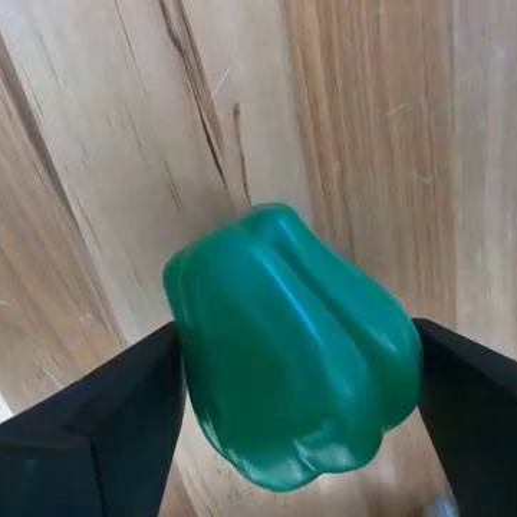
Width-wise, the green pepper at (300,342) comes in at 0.044 m.
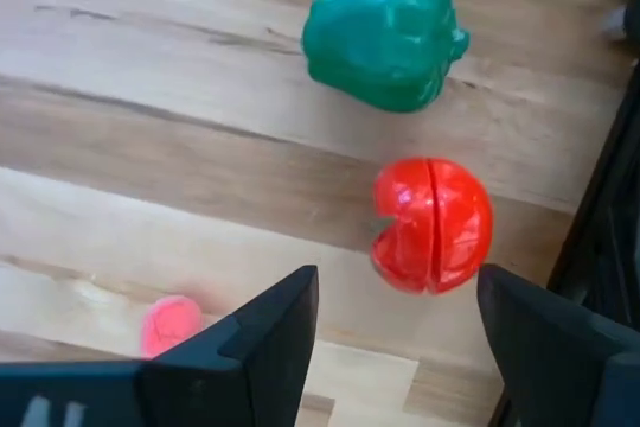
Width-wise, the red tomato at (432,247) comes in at 0.037 m.
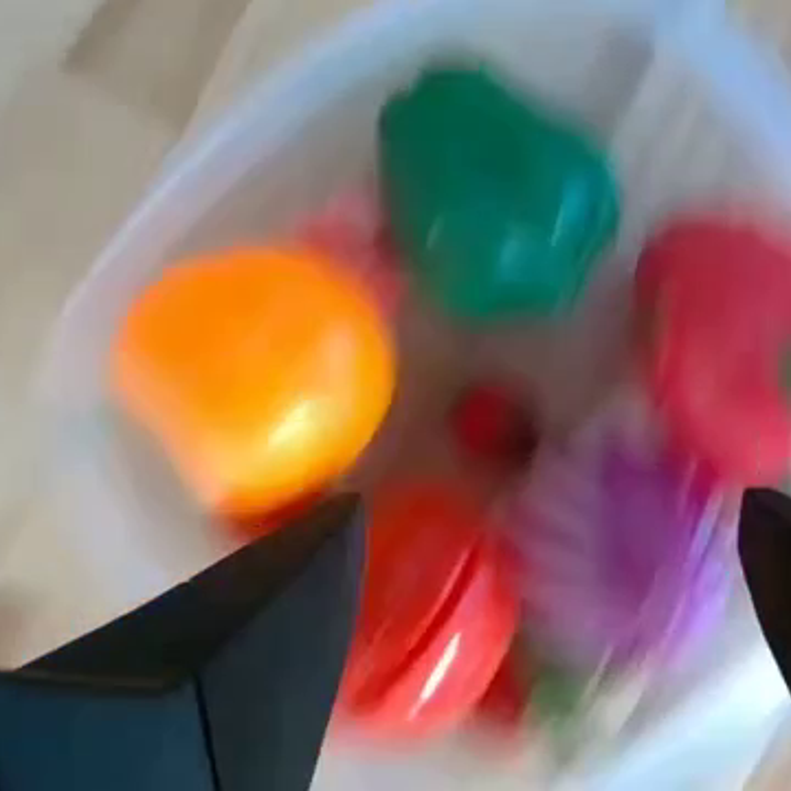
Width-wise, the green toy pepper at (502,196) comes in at 0.050 m.
